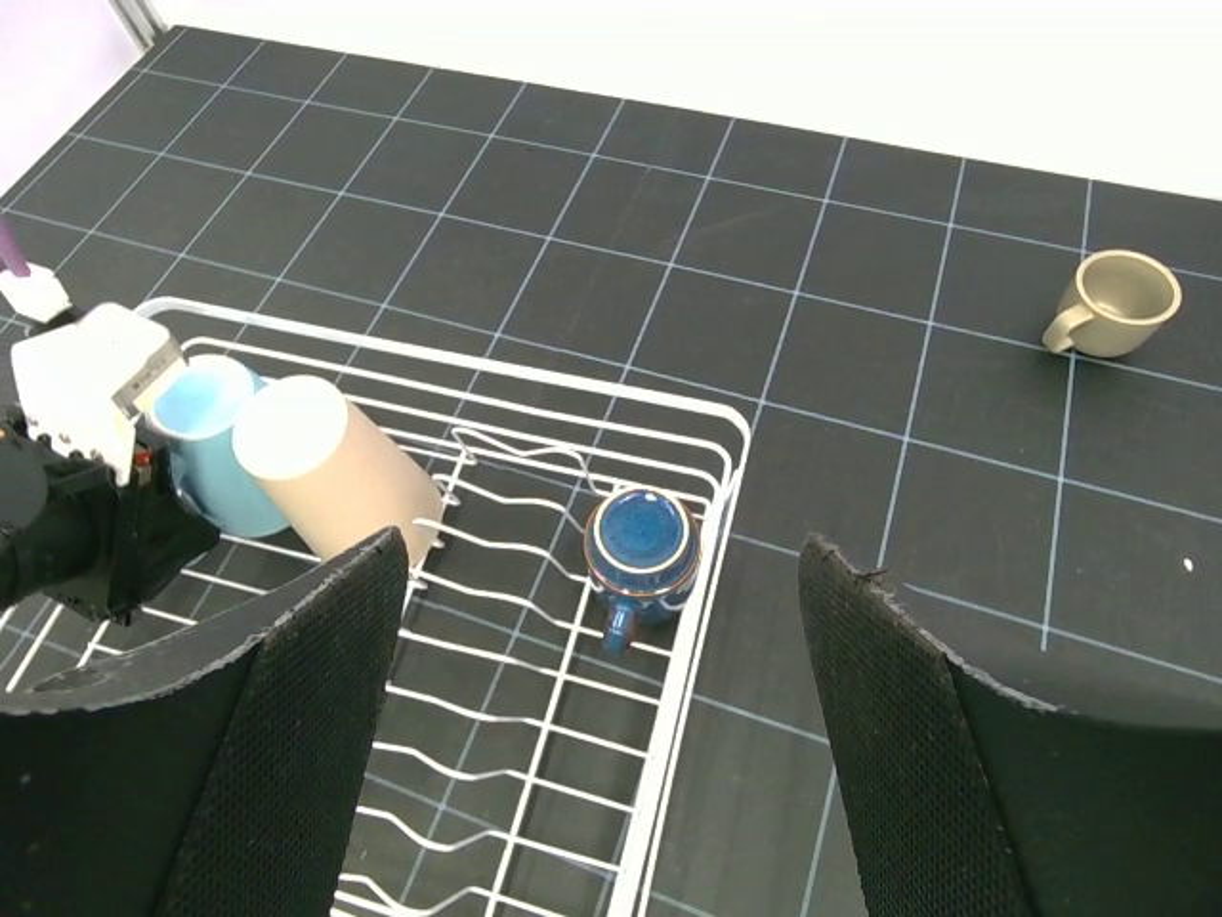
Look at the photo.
(1) The small tan mug at (x=1114, y=302): how wide?
1) 12 centimetres
2) 6 centimetres
Solution: 2
(2) Which has the larger depth value, the black gridded table at (x=575, y=191) or the dark blue mug at (x=640, y=541)?
1) the black gridded table
2) the dark blue mug
Solution: 1
(3) Find the depth of the small tan mug at (x=1114, y=302).
1) 54 centimetres
2) 104 centimetres
Solution: 1
